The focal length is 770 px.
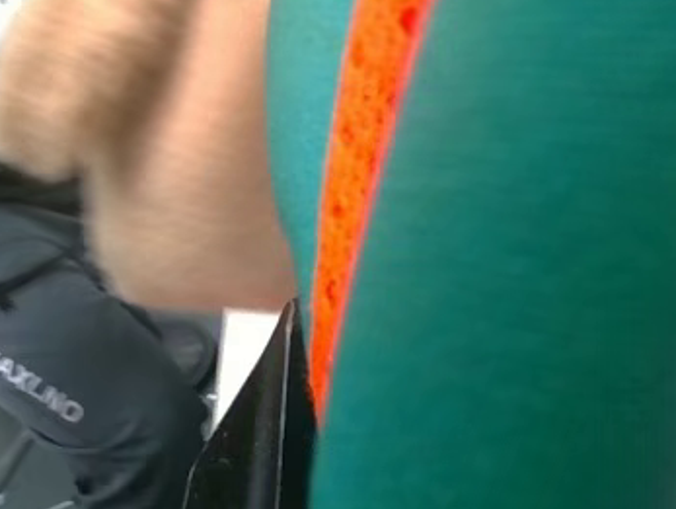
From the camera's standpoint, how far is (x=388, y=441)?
0.058m

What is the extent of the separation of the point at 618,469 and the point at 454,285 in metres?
0.018

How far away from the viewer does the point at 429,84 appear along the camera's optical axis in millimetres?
58

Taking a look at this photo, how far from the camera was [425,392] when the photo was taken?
2.25 inches

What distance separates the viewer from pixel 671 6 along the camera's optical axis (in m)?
0.055

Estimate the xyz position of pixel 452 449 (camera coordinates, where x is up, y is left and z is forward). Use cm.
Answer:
(-1.4, -0.8, 5.7)

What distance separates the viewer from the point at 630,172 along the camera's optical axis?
2.21 inches

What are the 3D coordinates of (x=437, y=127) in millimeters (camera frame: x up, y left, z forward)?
(9, -7, 58)

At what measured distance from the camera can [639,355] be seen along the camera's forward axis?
0.056 meters

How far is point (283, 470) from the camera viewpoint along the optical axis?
68 mm

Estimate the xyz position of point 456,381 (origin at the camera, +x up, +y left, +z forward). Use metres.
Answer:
(-0.009, -0.009, 0.056)

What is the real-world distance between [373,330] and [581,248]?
17 millimetres

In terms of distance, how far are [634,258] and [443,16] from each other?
2.3cm

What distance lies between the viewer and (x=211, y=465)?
0.237 feet

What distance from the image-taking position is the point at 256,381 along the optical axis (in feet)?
0.265

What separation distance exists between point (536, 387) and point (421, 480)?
0.43 inches

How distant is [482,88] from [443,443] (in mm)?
26
